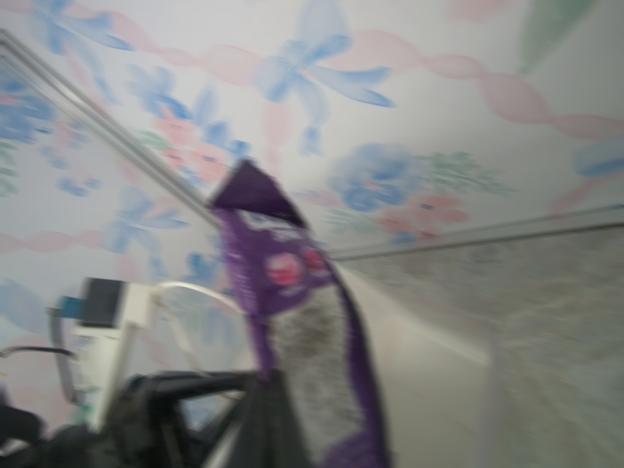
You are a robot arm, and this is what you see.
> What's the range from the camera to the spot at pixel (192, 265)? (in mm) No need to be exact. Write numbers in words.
Six hundred nine millimetres
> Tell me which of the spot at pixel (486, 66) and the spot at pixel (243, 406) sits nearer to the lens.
The spot at pixel (243, 406)
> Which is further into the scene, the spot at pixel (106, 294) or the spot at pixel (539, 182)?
The spot at pixel (539, 182)
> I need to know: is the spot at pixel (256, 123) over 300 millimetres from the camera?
Yes
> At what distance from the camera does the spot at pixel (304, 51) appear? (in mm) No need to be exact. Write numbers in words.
Three hundred thirty-five millimetres
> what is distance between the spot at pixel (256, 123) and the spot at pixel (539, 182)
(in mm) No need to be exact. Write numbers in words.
Four hundred twelve millimetres
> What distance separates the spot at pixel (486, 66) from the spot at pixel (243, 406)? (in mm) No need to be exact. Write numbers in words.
Three hundred eighty-four millimetres
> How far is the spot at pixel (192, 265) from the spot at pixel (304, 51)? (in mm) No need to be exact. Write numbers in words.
Four hundred ninety millimetres
